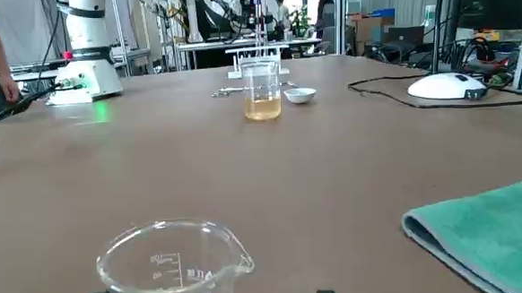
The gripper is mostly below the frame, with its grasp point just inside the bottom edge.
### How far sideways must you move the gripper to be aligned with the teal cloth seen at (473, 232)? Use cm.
It comes to 17.4 centimetres to the right.

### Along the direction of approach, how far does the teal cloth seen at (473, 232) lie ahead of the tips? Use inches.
Looks like 3.4 inches.

